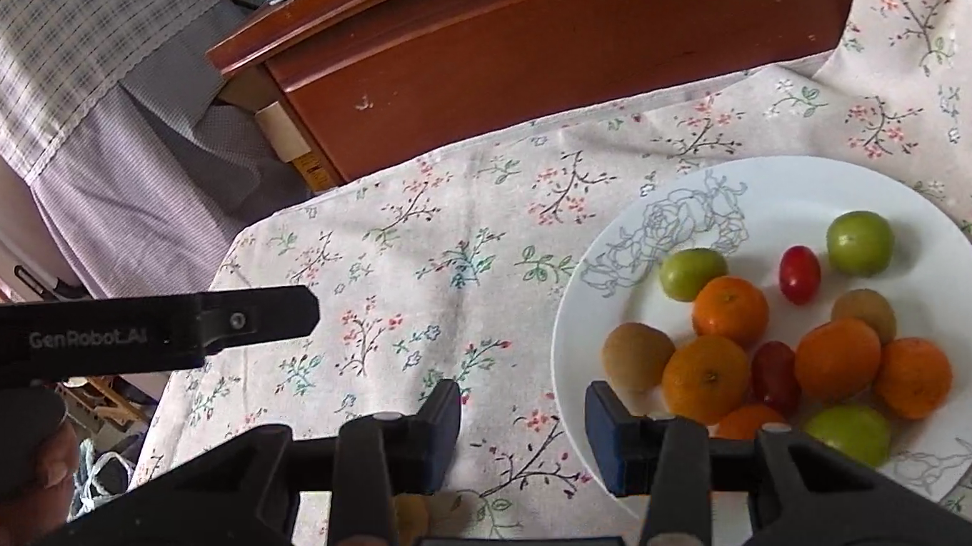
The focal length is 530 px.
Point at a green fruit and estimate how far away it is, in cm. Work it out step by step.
Location: (689, 269)
Edge pixels: (664, 291), (715, 250)
Apparent span = √((715 − 664)² + (291 − 250)²) = 65 px
True span ≈ 3.0 cm
Distance = focal length × true span / apparent span = 530 × 3.0 / 65 = 24.5 cm
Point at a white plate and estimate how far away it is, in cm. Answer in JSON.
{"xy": [748, 208], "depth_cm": 25.7}
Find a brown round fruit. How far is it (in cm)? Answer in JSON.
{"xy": [864, 305], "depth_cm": 17.6}
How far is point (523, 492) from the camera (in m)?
0.213
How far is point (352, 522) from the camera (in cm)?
6.2
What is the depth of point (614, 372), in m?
0.213
